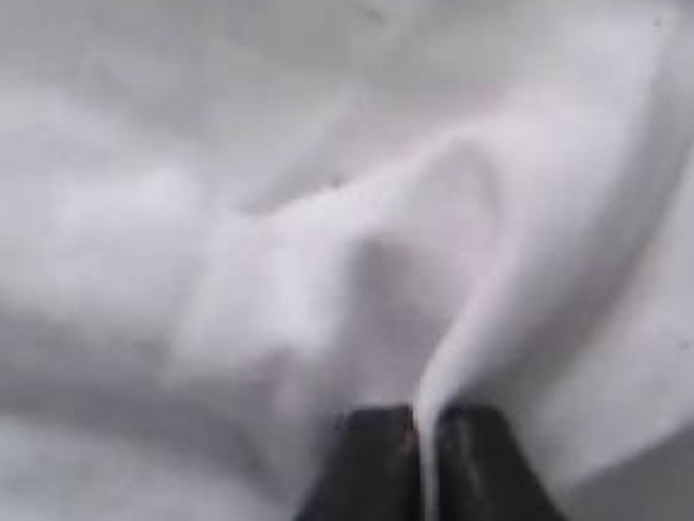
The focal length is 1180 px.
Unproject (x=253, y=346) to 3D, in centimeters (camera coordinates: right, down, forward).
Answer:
(-1.0, 0.9, 12.6)

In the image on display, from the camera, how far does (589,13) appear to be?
14.1 centimetres

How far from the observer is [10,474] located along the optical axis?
12.8 centimetres

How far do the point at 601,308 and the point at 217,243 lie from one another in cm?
4.5

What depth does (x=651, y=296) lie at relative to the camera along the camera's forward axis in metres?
0.137

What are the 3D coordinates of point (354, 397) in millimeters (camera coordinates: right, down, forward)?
(1, 15, 129)

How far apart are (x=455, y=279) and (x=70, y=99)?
4.8 centimetres

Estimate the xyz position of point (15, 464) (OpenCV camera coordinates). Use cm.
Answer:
(-3.5, 2.1, 12.9)

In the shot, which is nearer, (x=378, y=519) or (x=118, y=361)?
(x=378, y=519)

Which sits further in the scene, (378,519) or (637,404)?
(637,404)

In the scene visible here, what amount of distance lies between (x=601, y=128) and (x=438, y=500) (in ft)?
0.172

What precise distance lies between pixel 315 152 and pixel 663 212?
42 millimetres

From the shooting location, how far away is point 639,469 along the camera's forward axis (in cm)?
13.5

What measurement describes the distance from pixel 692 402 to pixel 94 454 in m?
0.067

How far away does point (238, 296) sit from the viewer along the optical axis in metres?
0.129

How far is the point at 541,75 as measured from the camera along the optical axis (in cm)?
13.9

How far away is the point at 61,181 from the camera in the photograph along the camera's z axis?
0.132 meters

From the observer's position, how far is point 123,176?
0.134m

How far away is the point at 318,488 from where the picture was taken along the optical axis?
0.101 meters

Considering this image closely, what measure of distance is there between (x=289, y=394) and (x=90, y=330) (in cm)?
2.2
